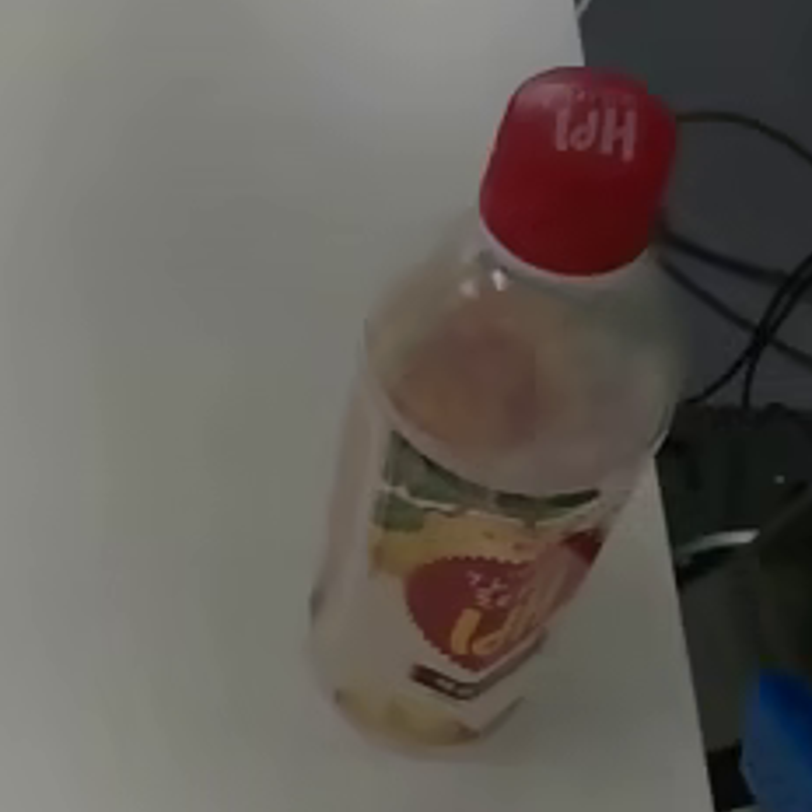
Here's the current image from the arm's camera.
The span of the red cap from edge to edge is 3 cm.
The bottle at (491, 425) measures 6 cm across.
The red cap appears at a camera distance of 23 cm.
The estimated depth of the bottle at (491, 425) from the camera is 27 cm.
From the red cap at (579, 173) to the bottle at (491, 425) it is 6 cm.
